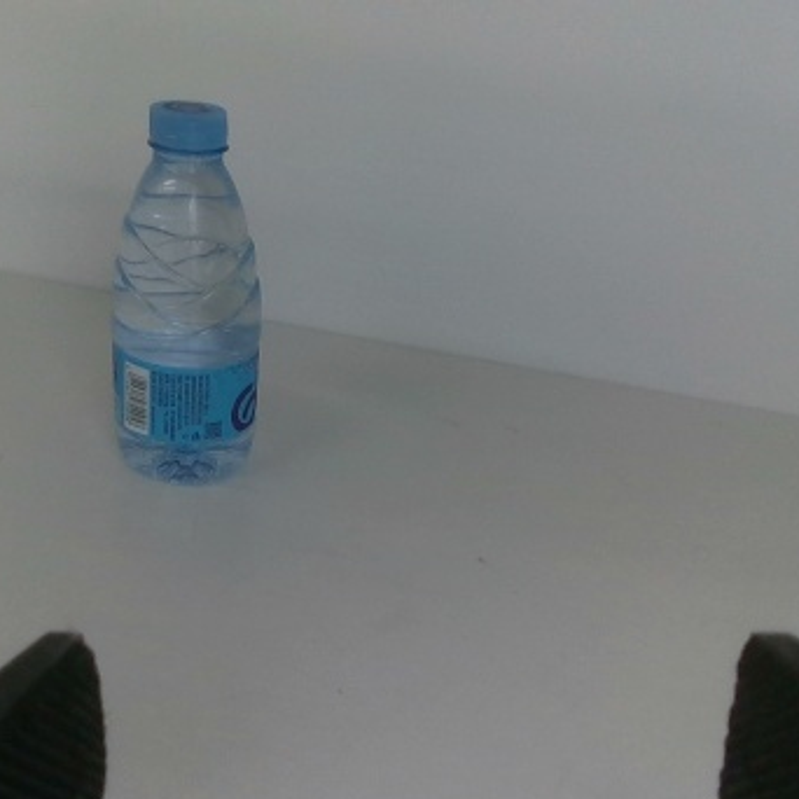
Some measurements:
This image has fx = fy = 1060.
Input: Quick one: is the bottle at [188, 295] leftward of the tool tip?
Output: yes
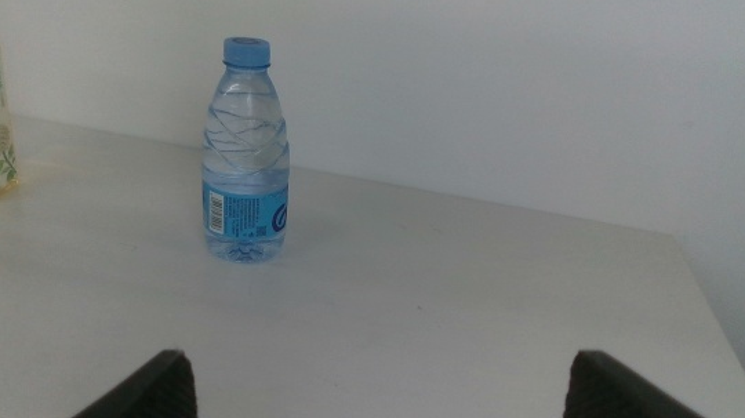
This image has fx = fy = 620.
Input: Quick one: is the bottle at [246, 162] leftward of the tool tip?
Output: yes
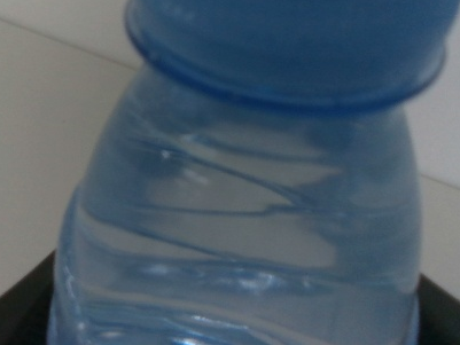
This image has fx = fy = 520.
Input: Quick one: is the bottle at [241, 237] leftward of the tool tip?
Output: no
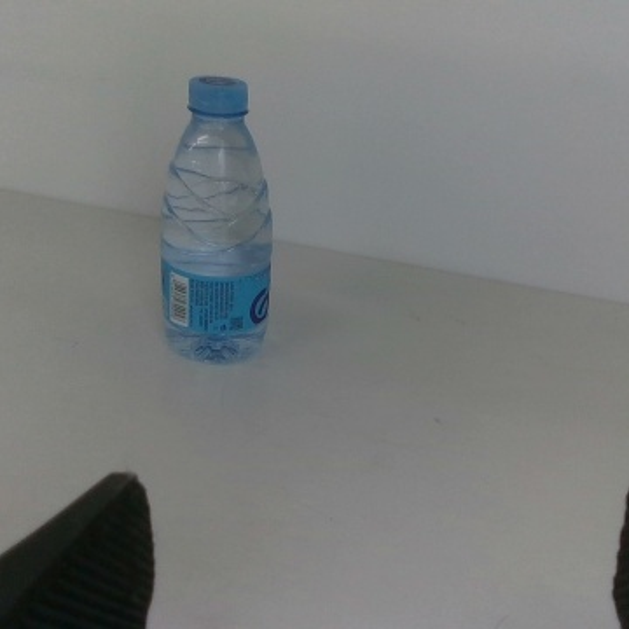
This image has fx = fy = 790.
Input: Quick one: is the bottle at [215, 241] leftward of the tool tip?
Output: yes
